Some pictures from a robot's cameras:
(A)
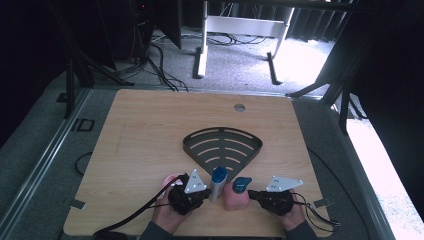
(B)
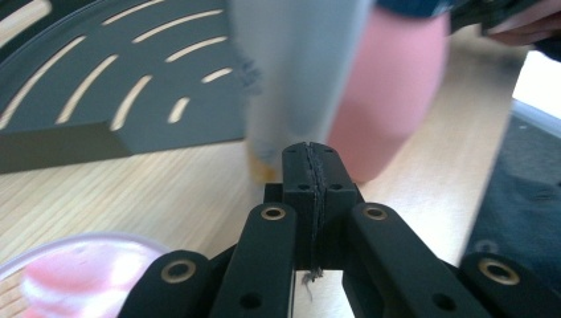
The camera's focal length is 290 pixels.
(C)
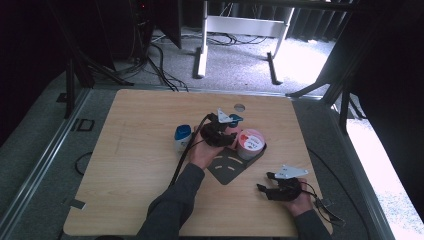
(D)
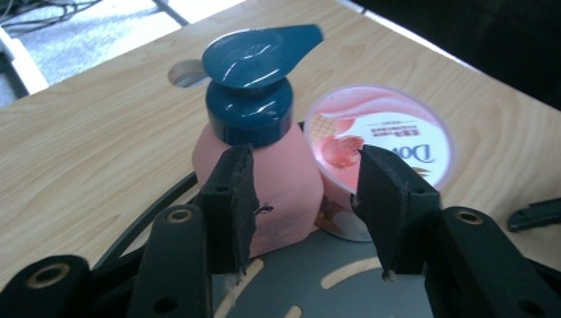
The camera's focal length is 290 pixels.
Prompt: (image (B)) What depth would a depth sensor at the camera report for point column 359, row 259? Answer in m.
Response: ~0.072 metres.

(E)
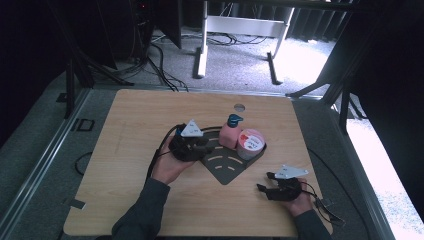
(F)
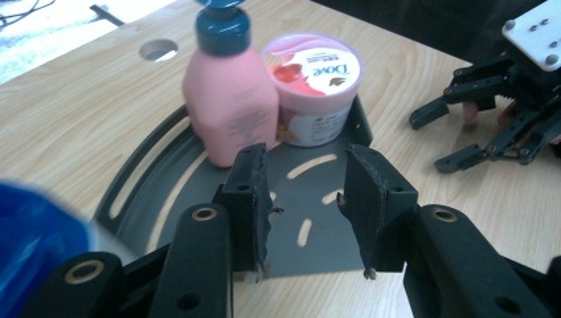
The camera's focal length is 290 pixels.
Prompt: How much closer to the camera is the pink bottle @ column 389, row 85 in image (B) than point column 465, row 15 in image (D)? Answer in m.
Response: 0.907 metres.

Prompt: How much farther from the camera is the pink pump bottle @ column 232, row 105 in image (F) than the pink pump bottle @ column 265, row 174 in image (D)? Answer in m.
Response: 0.080 metres.

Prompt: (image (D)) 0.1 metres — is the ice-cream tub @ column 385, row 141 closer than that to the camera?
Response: Nope.

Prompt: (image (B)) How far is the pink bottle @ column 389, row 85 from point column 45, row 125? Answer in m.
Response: ~0.234 metres.

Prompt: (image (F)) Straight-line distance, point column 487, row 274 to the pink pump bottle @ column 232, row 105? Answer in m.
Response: ~0.187 metres.

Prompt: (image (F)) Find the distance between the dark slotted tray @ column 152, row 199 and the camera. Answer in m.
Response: ~0.253 metres.

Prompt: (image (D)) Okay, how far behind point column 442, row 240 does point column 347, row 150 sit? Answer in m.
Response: ~0.110 metres.

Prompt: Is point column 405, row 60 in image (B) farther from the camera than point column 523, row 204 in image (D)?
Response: Nope.

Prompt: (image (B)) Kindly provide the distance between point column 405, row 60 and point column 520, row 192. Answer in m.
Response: ~0.224 metres.

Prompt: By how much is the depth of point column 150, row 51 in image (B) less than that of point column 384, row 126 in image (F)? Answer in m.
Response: 0.071 metres.

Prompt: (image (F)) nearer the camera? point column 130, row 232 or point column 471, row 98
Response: Point column 130, row 232.

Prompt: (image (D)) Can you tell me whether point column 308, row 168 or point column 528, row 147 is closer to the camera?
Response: Point column 308, row 168.

